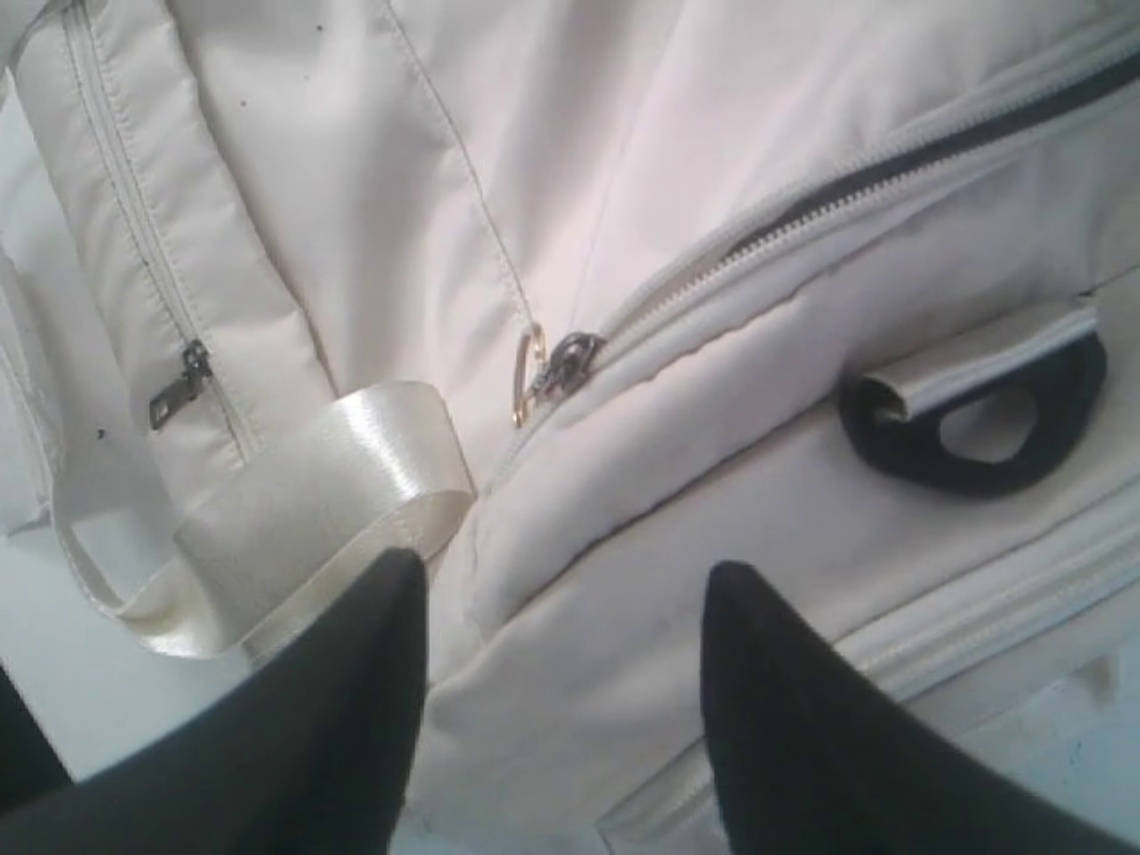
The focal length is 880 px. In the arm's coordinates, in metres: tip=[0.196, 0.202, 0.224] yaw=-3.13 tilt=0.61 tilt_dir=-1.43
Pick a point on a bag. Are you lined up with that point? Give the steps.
Bag: pixel (718, 244)
Going straight down, the gripper lands at: (576, 619)
Gap right in the picture ≈ 0.025 m
Gap up in the picture ≈ 0.063 m
Picture right, in the arm's axes = (cos(yaw), sin(yaw)) = (cos(-3.13), sin(-3.13)) = (-1.000, -0.012)
Picture up, in the arm's axes = (-sin(yaw), cos(yaw)) = (0.012, -1.000)
Move = gap right × picture right + gap up × picture up = 0.025 × (-1.000, -0.012) + 0.063 × (0.012, -1.000) = (-0.024, -0.063) m
New position = tip + move = (0.196, 0.202) + (-0.024, -0.063) = (0.172, 0.139) m
Distance to move = √((-0.024)² + (-0.063)²) = 0.067 m
Lined up (within 0.02 m)? 0.067 ≥ 0.02, so no
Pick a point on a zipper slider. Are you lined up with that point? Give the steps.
Zipper slider: pixel (184, 390)
Going straight down, the gripper lands at: (576, 619)
Gap right in the picture ≈ -0.131 m
Gap up in the picture ≈ 0.068 m
Picture right, in the arm's axes = (cos(yaw), sin(yaw)) = (cos(-3.13), sin(-3.13)) = (-1.000, -0.012)
Picture up, in the arm's axes = (-sin(yaw), cos(yaw)) = (0.012, -1.000)
Move = gap right × picture right + gap up × picture up = -0.131 × (-1.000, -0.012) + 0.068 × (0.012, -1.000) = (0.132, -0.066) m
New position = tip + move = (0.196, 0.202) + (0.132, -0.066) = (0.328, 0.136) m
Distance to move = √(0.132² + (-0.066)²) = 0.148 m
Lined up (within 0.02 m)? 0.148 ≥ 0.02, so no
